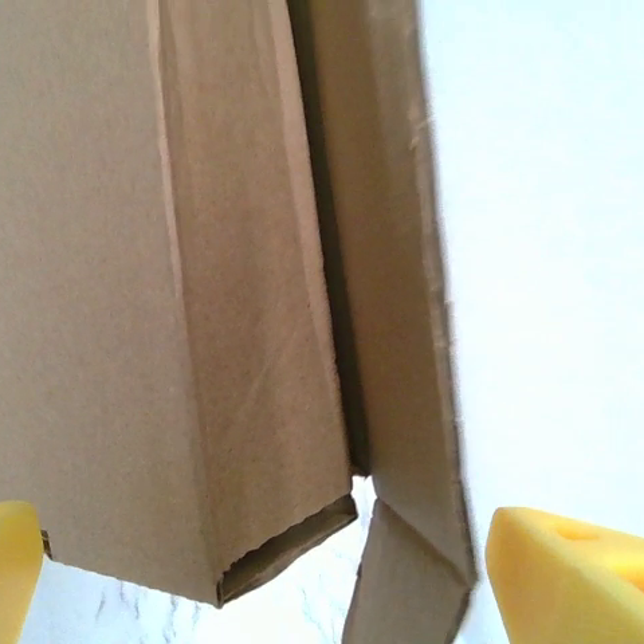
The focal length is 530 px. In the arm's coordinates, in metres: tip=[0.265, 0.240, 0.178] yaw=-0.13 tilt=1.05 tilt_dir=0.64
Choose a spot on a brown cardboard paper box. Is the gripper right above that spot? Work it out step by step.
Brown cardboard paper box: at (95, 309)
Going straight down, the gripper lands at: (247, 528)
Error right in the image ≈ -0.020 m
Error up in the image ≈ 0.041 m
Image right, in the arm's axes = (cos(yaw), sin(yaw)) = (cos(-0.13), sin(-0.13)) = (0.992, -0.130)
Image up, in the arm's axes = (-sin(yaw), cos(yaw)) = (0.130, 0.992)
Move = error right × image right + error up × image up = -0.020 × (0.992, -0.130) + 0.041 × (0.130, 0.992) = (-0.015, 0.043) m
Target = tip + move = (0.265, 0.240) + (-0.015, 0.043) = (0.250, 0.283) m
Length of the move = √((-0.015)² + 0.043²) = 0.046 m
Lined up (within 0.02 m)? 0.046 ≥ 0.02, so no
